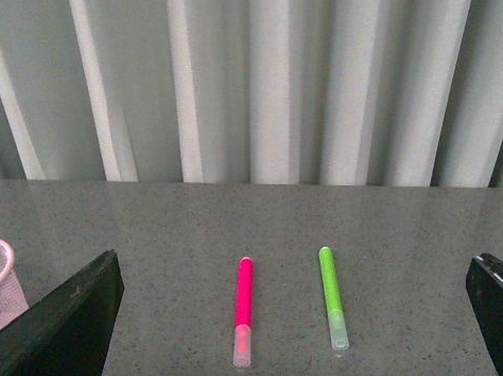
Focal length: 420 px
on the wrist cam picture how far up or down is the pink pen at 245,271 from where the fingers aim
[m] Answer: 0.261 m down
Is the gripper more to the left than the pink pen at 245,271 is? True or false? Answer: false
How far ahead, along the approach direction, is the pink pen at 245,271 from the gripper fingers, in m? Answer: about 0.272 m
